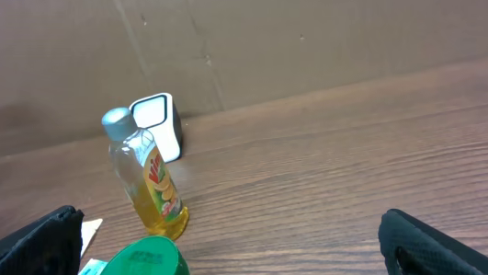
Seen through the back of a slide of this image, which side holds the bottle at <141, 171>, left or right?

right

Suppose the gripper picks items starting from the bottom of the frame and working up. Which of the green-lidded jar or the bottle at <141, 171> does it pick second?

the bottle

